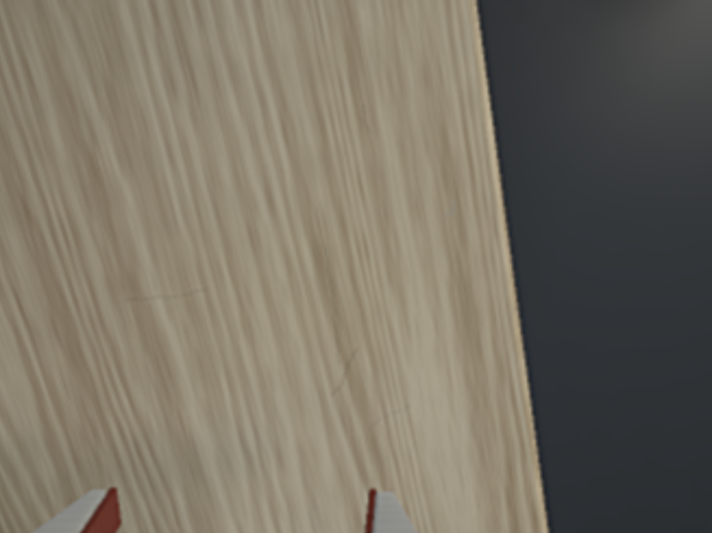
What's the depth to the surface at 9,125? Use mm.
Its depth is about 200 mm.
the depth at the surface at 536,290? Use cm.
The depth is 109.4 cm.
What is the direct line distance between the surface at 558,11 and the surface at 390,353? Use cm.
The distance is about 89.6 cm.
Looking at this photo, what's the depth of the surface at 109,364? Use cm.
Estimated at 21.8 cm.
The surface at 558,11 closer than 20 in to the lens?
No.
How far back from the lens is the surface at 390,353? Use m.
Approximately 0.210 m.
